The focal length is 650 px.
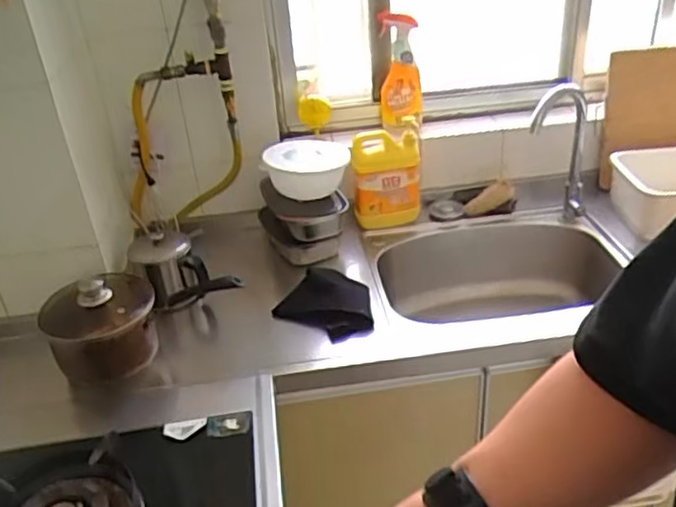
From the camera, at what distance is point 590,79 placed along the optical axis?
1893 mm

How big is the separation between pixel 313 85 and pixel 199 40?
21.77 inches

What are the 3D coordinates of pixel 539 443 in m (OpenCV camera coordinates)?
(0.138, 0.130, 0.447)

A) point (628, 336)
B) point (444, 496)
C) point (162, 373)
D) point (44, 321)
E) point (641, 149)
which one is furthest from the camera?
point (641, 149)

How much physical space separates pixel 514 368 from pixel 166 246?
0.716 meters

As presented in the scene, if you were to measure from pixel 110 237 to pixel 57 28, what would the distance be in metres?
0.385

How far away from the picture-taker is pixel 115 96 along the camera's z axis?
50.66 inches

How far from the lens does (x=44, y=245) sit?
1.202 meters

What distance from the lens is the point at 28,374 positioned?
3.932 feet

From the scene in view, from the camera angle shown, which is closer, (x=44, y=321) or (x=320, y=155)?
(x=44, y=321)

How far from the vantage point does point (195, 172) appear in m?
1.472

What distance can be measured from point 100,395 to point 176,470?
0.513 meters

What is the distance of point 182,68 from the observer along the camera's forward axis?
128.1 cm

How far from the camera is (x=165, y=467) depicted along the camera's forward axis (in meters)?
1.553

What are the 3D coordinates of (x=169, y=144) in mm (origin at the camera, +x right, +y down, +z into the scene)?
(-361, -233, 1392)

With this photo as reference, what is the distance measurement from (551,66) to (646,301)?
241.2 centimetres

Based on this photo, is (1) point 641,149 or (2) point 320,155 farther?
(1) point 641,149

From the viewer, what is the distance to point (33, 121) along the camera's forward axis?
1.068m

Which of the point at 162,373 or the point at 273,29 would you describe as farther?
the point at 273,29

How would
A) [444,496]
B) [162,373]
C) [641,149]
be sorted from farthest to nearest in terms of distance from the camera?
[641,149]
[162,373]
[444,496]

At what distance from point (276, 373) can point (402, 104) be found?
80.0 cm

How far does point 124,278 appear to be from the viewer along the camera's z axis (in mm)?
1172

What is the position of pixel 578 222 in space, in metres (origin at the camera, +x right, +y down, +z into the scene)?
(0.593, -0.077, 1.606)
